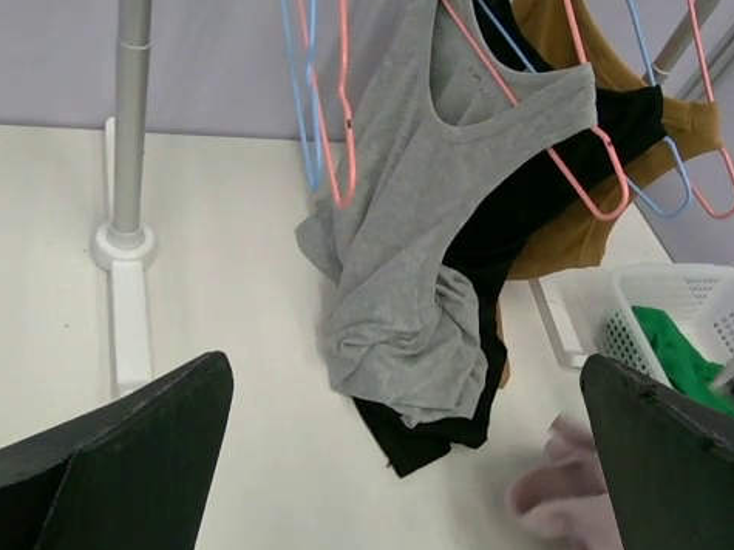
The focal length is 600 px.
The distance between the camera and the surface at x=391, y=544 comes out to 0.548 meters.
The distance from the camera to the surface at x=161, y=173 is 0.742 meters.
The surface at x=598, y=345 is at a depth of 0.767 meters.
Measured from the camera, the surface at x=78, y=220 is 0.669 meters away.
